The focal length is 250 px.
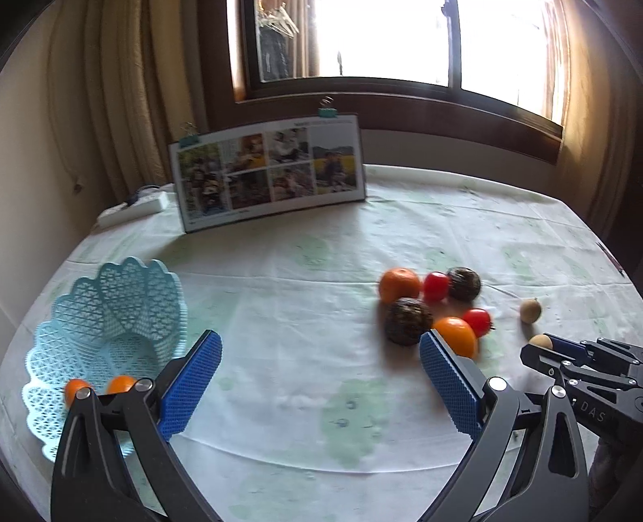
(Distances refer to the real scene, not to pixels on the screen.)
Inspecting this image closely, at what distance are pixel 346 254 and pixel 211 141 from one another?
251 mm

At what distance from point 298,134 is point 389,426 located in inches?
14.37

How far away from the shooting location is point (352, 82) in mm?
666

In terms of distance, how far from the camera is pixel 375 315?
0.21 metres

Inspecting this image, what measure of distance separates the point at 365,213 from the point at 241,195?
0.18 m

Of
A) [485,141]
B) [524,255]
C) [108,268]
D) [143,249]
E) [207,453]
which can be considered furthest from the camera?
[485,141]

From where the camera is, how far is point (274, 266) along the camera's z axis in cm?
27.2

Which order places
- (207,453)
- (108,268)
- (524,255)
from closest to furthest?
(207,453) → (108,268) → (524,255)

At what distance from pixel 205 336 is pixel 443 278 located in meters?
0.20

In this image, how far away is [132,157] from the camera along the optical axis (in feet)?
1.93

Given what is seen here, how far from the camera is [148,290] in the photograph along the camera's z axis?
20.2cm

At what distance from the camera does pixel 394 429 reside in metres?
0.14

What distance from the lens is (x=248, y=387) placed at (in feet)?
0.54

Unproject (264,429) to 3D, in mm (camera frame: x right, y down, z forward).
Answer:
(-39, 116, 139)

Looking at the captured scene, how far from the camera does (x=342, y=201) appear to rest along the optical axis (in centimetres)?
38.3

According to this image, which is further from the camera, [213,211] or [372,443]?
[213,211]

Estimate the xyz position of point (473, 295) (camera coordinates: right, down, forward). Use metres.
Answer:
(0.149, 0.033, 0.209)

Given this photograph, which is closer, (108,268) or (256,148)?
(108,268)

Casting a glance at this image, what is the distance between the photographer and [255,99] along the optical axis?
0.64 meters

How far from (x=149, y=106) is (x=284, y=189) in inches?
23.50

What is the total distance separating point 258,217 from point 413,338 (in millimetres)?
277

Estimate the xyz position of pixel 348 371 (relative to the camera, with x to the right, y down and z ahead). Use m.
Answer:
(0.020, 0.083, 0.174)

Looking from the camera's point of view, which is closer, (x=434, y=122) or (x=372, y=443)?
(x=372, y=443)
